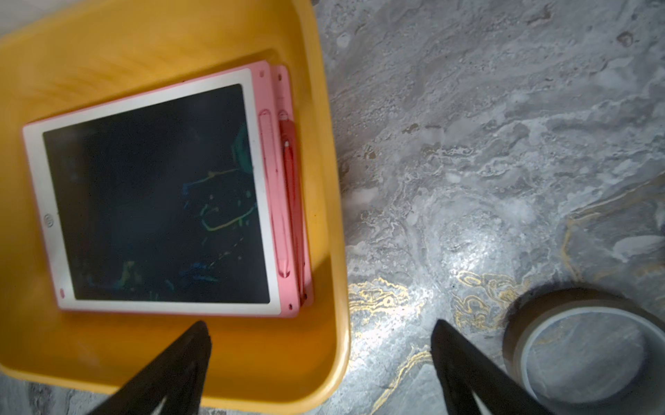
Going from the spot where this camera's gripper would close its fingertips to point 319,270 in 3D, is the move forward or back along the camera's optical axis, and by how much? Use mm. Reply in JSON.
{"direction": "forward", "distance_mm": 100}

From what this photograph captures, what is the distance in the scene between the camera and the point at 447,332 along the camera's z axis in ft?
0.292

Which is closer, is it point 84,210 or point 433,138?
point 433,138

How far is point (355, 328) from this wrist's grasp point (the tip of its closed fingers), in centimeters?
11.9

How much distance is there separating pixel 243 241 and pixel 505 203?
20.0cm

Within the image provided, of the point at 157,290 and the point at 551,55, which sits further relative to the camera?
the point at 157,290

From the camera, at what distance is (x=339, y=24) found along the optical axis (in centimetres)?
17.9

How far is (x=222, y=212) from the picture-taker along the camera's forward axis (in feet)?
0.629

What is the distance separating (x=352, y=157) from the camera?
18.7 centimetres

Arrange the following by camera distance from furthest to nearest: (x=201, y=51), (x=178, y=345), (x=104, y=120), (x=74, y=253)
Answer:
(x=74, y=253)
(x=104, y=120)
(x=201, y=51)
(x=178, y=345)

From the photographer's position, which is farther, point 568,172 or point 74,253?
point 74,253

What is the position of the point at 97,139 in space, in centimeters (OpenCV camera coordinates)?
(-20.6, -5.5, 21.2)

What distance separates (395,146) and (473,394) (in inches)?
5.62

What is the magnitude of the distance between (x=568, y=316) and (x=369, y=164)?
0.160 metres

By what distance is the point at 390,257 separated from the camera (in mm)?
188

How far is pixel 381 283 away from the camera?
0.628 feet

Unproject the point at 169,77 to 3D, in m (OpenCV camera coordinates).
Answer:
(-0.131, -0.101, 0.198)

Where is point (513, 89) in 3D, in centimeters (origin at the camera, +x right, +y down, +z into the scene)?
(12.9, -7.3, 15.8)

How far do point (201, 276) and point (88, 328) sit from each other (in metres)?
0.144

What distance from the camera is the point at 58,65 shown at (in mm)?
173

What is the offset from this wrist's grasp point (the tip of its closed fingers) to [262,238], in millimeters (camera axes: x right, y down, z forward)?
(-50, -25, 92)

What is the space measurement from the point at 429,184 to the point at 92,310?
13.67 inches

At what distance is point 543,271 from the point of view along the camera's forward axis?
16.4 cm

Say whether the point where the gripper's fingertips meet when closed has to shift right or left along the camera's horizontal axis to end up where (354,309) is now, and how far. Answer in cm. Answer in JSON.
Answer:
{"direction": "right", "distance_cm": 2.5}

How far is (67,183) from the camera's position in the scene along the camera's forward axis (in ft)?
0.744

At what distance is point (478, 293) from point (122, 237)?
0.311 meters

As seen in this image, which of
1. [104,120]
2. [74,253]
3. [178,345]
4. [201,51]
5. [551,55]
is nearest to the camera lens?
[178,345]
